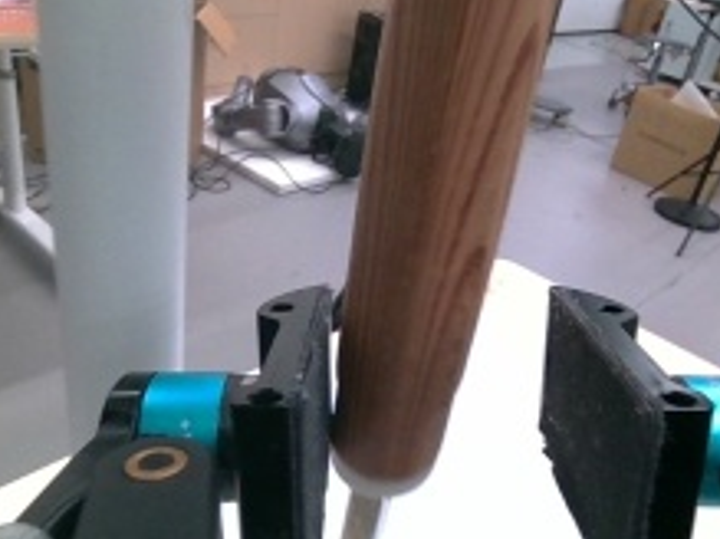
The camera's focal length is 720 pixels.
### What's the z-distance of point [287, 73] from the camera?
106.0 inches

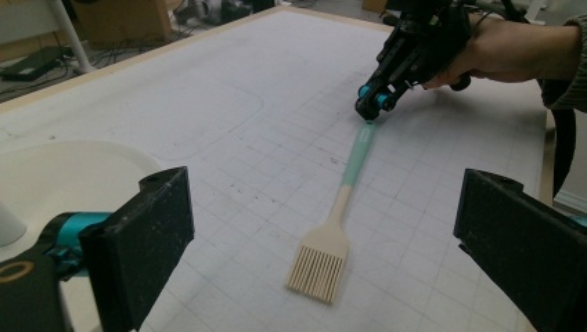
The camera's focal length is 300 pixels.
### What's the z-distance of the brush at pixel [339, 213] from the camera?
9.2 inches

